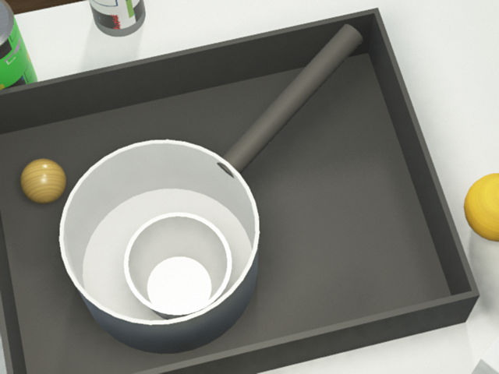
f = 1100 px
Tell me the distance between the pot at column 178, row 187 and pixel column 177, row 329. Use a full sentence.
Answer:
The Euclidean distance from the pot at column 178, row 187 to pixel column 177, row 329 measures 0.17 metres.
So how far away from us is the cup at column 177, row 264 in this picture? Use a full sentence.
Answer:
In camera coordinates, the cup at column 177, row 264 has a depth of 1.00 metres.
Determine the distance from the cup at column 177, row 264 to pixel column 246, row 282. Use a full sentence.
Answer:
Between the cup at column 177, row 264 and pixel column 246, row 282, the distance is 0.09 metres.
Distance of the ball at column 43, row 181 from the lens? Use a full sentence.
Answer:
Seen from the camera, the ball at column 43, row 181 lies at a depth of 1.02 metres.
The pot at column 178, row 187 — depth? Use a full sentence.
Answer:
Seen from the camera, the pot at column 178, row 187 lies at a depth of 1.05 metres.
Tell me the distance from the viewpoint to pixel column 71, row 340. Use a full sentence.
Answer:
From the viewpoint of this photo, pixel column 71, row 340 is 0.99 metres away.
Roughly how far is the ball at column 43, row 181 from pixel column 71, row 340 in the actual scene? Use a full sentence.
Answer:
Taking depth into account, the ball at column 43, row 181 and pixel column 71, row 340 are 0.15 metres apart.
